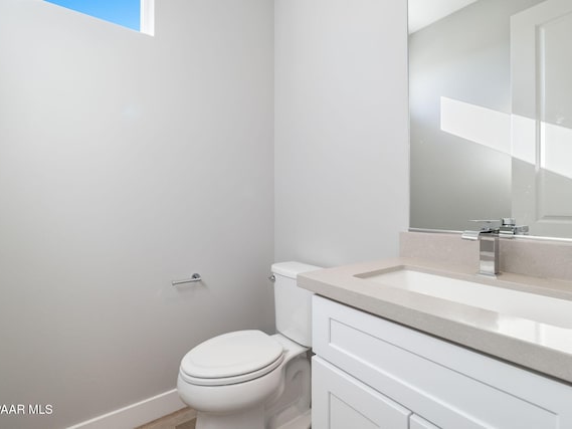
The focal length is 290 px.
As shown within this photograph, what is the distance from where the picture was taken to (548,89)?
2.87ft

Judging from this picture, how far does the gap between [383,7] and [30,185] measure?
1704mm

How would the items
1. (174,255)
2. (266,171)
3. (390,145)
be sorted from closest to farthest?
1. (390,145)
2. (174,255)
3. (266,171)

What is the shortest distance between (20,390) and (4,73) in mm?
1305

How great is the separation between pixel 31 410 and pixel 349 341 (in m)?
1.41

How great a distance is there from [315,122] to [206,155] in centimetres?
65

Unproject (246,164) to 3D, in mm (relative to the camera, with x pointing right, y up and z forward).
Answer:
(-252, 320, 1816)

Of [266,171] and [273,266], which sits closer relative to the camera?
[273,266]

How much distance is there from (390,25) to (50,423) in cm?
228

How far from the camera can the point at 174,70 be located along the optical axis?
60.0 inches

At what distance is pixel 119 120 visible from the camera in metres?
1.37

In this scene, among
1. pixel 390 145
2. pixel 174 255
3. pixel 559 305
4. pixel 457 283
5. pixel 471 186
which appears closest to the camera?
pixel 559 305

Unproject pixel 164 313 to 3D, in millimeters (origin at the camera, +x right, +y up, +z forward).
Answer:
(-658, -537, 1521)

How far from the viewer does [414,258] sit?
115 centimetres

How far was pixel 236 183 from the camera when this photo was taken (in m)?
1.77

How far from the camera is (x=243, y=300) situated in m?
1.82

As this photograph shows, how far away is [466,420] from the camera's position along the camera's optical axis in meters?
0.54

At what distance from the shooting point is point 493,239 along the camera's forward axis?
34.1 inches

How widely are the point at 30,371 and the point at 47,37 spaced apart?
143cm

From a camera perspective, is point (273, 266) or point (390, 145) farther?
point (273, 266)

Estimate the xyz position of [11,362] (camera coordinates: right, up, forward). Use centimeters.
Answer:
(-114, -61, 114)

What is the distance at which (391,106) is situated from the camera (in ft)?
4.14

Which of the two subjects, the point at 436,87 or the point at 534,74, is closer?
the point at 534,74
